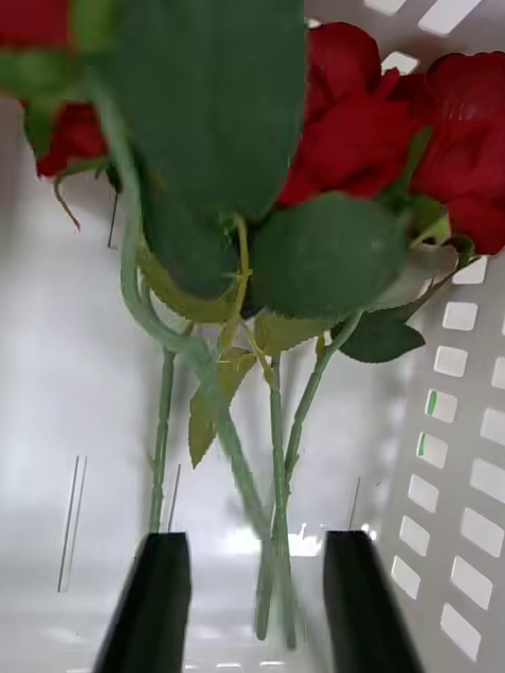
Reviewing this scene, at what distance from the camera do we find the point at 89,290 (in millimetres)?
203

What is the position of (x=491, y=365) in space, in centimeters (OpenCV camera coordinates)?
(12.0, 1.5, 20.9)

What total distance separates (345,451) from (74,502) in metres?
0.150

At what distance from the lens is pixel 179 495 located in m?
0.223

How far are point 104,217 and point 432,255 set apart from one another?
0.157 meters

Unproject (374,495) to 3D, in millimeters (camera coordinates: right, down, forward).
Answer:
(72, 95, 246)

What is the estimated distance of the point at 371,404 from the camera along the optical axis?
245 mm

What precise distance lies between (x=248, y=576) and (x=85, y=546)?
0.092 metres

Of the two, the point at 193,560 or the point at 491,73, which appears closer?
the point at 491,73

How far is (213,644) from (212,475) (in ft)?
0.323

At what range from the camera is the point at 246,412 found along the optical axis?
0.229 m

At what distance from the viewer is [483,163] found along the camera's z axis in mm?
163

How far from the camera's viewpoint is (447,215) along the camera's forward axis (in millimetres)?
173

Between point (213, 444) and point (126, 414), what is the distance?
0.160 feet

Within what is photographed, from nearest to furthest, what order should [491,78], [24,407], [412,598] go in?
[491,78]
[24,407]
[412,598]

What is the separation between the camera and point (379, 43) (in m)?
0.186

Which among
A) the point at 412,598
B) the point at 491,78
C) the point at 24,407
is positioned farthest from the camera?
the point at 412,598

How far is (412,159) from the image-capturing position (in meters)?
0.161

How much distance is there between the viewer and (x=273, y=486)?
233mm

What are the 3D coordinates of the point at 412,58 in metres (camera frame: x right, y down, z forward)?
(0.074, -0.129, 0.192)

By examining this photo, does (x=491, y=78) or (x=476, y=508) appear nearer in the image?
(x=491, y=78)

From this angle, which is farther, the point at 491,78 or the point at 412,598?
the point at 412,598
